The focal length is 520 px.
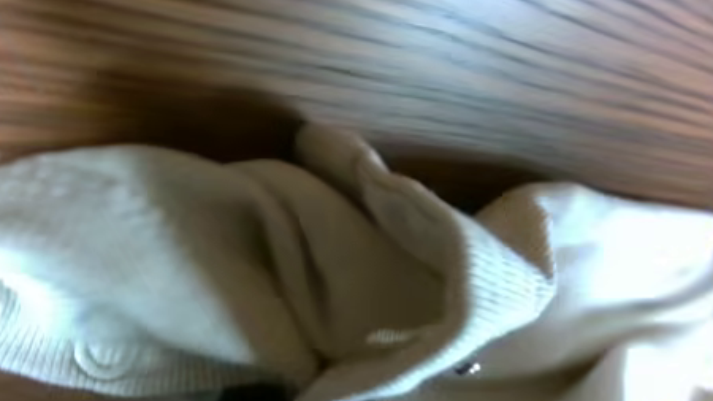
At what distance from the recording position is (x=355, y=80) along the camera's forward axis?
2.90 inches

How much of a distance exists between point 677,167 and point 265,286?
113mm

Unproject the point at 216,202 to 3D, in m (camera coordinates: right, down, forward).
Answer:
(-0.020, 0.000, 0.070)

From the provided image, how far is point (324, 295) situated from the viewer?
8.4 cm

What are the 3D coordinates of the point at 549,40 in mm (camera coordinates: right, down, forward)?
(32, -27, 89)

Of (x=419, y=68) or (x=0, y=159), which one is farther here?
(x=419, y=68)

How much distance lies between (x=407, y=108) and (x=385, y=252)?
23 millimetres

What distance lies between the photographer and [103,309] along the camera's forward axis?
0.220 feet

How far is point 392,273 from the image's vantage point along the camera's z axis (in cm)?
8.6

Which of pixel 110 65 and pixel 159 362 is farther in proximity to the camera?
pixel 159 362

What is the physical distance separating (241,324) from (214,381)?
13 millimetres

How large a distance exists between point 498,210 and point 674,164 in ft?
0.203

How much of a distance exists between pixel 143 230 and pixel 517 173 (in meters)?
0.073

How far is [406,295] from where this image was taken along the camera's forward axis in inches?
3.41

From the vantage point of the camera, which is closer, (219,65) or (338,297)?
(219,65)

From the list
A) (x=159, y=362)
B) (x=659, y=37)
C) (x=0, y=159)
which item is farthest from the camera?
(x=659, y=37)

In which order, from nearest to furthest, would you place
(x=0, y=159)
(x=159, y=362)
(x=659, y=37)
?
1. (x=0, y=159)
2. (x=159, y=362)
3. (x=659, y=37)

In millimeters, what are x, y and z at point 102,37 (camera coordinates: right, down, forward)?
(-28, -18, 53)

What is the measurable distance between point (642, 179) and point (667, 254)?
31 mm

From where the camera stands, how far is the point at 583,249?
127 mm

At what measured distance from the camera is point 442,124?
8.8 cm

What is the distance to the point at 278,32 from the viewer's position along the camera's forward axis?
0.064 meters

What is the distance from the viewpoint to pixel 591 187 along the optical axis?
12.3 cm
